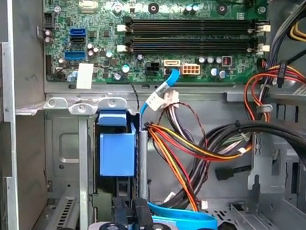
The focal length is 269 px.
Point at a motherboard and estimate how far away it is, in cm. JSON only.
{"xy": [168, 6], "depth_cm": 29.1}
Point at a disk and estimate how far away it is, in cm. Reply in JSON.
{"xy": [117, 152], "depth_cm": 16.2}
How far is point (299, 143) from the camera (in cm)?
21.7
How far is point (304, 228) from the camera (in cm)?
23.5
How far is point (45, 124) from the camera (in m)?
0.316
